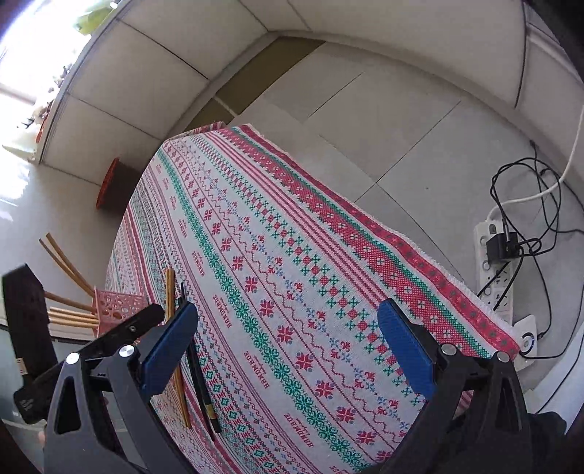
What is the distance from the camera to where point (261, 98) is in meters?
0.728

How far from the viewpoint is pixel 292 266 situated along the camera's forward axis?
0.618 feet

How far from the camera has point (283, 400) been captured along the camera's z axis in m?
0.162

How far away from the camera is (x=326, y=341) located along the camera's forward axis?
15.8cm

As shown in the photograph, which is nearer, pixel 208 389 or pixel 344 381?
pixel 344 381

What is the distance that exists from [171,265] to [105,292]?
13.4 cm

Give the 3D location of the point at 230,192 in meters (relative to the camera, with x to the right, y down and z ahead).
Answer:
(-0.068, -0.057, 0.256)

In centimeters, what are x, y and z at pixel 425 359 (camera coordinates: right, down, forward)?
(4.9, 4.2, 6.1)

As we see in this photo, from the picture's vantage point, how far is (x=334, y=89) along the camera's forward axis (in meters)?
0.552

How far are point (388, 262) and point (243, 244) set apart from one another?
139 millimetres

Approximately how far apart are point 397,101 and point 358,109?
10.9 cm

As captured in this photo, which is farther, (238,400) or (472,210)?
(472,210)

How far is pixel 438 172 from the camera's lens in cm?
36.3

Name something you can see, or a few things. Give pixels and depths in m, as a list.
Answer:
- holder (117, 306): 0.263 m
- red-rimmed bin (113, 184): 0.750 m
- black chopsticks (199, 372): 0.223 m

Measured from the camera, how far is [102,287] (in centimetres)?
63.5

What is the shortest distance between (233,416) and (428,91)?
738 millimetres

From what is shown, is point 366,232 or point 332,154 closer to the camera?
point 366,232

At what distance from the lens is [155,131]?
918mm
